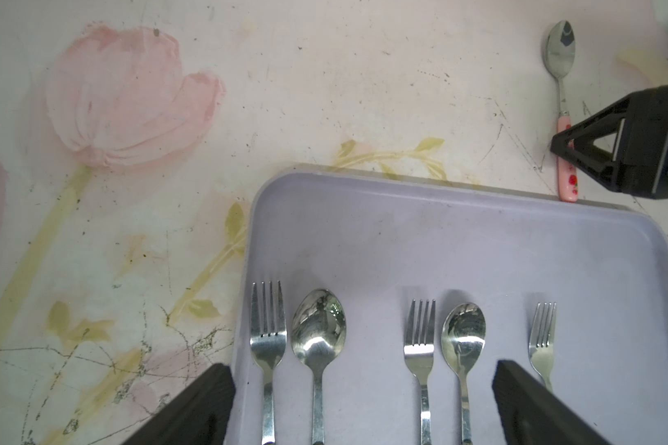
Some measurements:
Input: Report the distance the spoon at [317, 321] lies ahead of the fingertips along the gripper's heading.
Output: Approximately 69 mm.
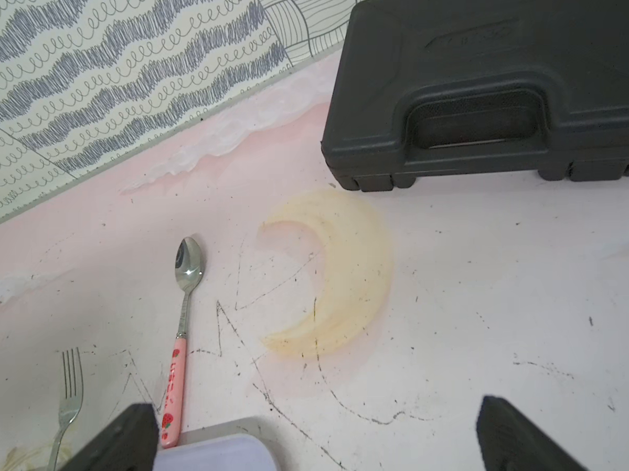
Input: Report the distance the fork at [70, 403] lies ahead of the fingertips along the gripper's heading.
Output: Approximately 176 mm.
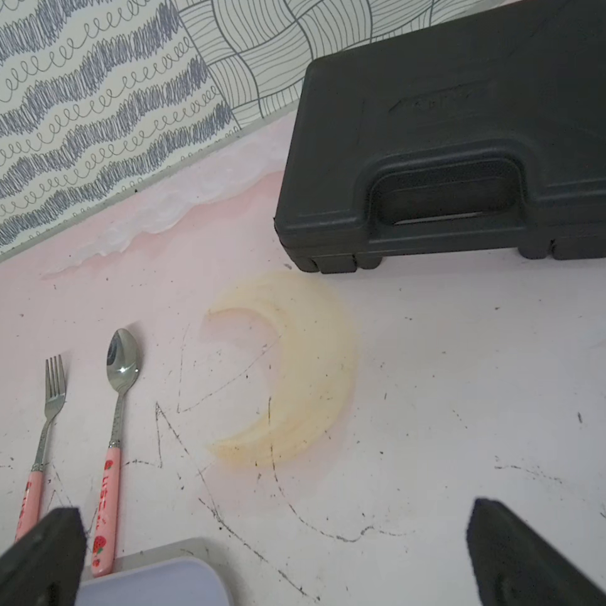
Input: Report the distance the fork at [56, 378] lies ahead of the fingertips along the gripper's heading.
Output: Approximately 269 mm.
